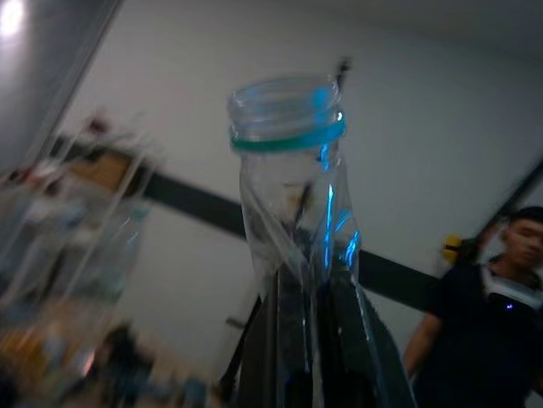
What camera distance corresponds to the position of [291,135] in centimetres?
10.4

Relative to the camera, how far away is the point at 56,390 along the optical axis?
0.52 meters

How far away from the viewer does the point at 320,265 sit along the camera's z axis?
0.10 meters

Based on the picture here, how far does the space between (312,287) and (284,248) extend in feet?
0.05

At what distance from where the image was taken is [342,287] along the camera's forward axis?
0.276ft

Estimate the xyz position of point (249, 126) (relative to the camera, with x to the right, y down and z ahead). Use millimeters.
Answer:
(-7, -24, 111)

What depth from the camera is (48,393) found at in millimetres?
493

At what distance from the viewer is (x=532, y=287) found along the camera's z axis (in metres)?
1.13

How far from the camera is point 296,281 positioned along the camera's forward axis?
91mm

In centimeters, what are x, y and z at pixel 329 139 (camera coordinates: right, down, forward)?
(1.7, -1.9, 10.5)

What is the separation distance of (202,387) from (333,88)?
72.1 cm

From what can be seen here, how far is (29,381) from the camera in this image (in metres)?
0.49

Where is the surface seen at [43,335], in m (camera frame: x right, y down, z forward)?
(-0.365, 0.210, 0.575)

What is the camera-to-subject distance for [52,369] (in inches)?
22.10

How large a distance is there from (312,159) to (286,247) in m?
0.03
